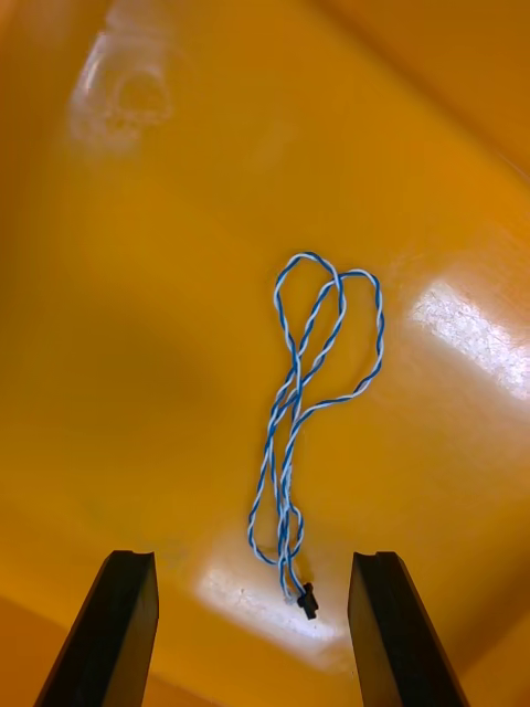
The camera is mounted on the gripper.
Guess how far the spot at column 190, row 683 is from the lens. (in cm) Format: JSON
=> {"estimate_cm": 21}
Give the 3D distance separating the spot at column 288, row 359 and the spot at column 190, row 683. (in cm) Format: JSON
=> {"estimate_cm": 17}
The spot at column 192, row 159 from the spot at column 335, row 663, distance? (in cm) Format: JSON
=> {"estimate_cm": 23}
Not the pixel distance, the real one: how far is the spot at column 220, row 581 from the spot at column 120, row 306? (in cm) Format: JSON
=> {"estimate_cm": 13}
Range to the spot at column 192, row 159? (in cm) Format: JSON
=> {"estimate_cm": 15}
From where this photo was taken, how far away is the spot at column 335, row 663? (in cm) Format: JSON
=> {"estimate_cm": 21}
